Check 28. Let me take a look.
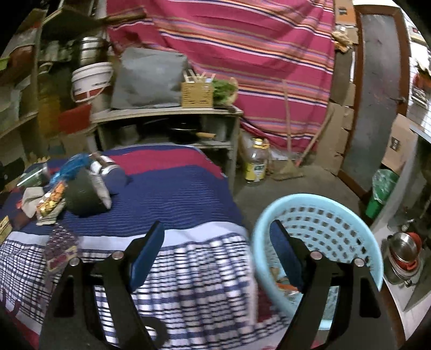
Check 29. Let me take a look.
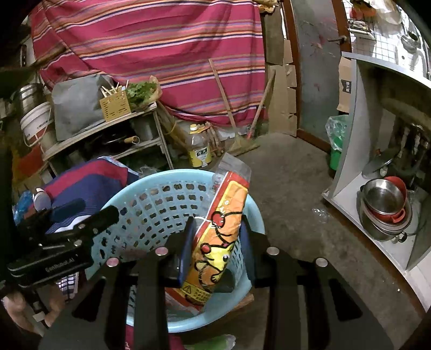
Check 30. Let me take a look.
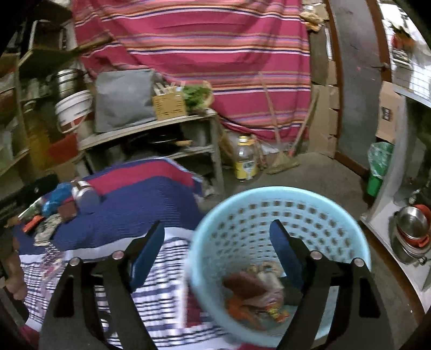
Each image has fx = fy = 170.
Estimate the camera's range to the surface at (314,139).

55.1 inches

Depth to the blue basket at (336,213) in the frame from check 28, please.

10.5 inches

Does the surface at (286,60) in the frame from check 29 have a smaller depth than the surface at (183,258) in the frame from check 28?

no

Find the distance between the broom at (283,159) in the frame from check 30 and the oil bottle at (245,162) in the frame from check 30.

15.9 inches

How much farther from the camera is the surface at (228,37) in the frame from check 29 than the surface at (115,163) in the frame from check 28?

27.1 inches

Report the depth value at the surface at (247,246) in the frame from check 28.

8.1 inches

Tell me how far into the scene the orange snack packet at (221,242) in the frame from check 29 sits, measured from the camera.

4.0 inches

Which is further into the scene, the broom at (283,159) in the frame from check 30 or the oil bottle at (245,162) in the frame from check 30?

the broom

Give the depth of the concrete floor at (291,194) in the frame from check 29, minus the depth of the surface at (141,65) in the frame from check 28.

10.0 inches

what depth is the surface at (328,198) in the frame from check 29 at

25.3 inches

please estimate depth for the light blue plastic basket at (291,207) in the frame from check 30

11.1 inches

